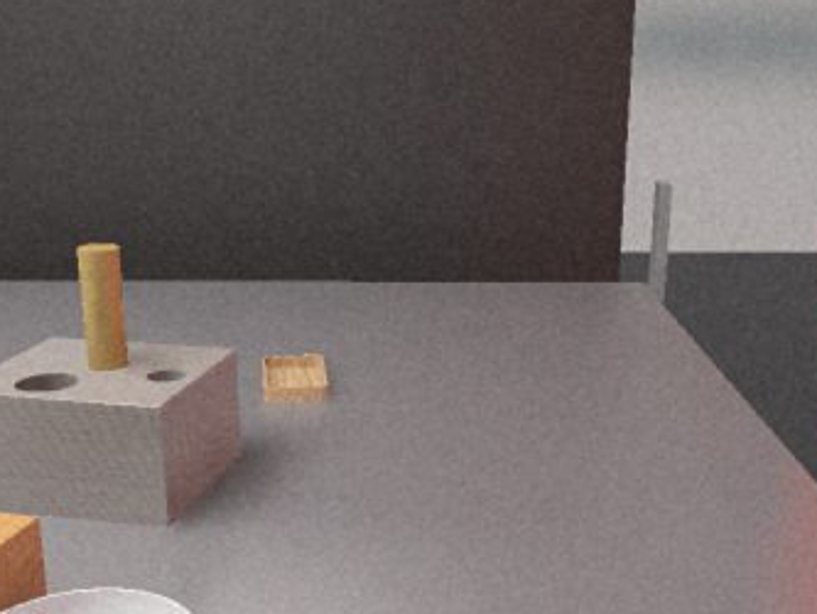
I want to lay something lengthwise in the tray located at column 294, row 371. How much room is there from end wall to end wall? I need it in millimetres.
Roughly 70 millimeters.
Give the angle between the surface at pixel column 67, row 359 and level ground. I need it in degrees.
Roughly 0 degrees.
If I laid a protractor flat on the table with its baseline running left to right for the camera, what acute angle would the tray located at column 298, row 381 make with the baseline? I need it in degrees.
Roughly 83 degrees.
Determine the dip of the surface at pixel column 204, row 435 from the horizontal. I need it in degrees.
Roughly 90 degrees.
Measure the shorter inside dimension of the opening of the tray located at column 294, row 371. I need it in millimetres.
Roughly 39 millimeters.
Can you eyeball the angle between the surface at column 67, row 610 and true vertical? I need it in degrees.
Roughly 15 degrees.
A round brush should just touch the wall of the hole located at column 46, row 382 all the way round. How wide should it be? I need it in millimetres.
Roughly 32 millimeters.
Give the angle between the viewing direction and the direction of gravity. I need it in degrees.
Roughly 76 degrees.
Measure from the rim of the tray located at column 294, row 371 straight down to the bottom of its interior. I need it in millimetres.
Roughly 8 millimeters.
